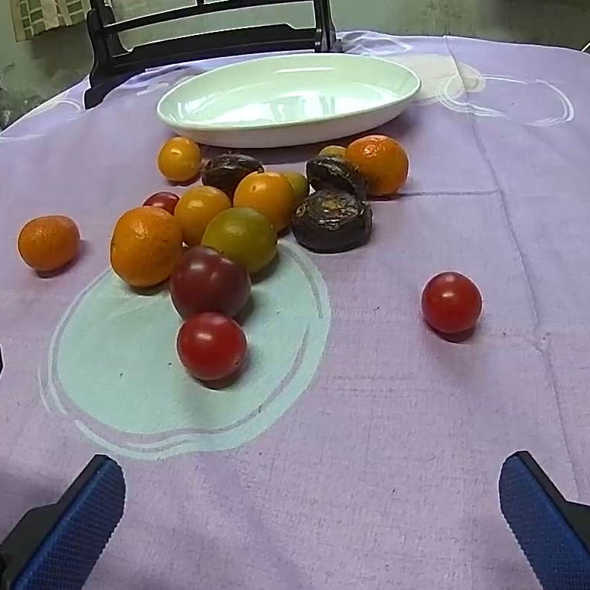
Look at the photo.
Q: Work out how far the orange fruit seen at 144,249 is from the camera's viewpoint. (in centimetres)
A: 23.6 centimetres
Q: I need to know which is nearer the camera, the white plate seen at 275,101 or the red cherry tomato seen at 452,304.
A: the red cherry tomato
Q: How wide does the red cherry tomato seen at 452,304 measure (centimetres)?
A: 2.7 centimetres
